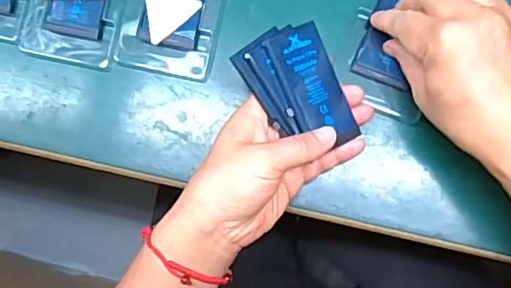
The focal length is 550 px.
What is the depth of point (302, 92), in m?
0.366
